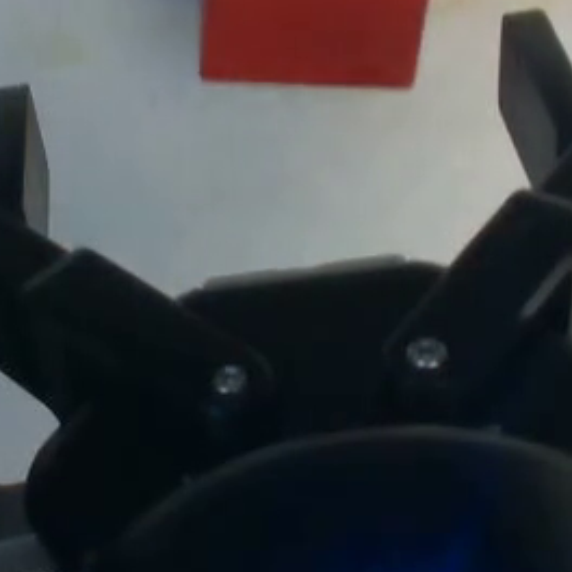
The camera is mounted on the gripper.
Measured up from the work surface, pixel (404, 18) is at 5.1 cm.
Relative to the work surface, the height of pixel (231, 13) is 5.1 cm.
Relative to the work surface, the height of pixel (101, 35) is 0.0 cm.
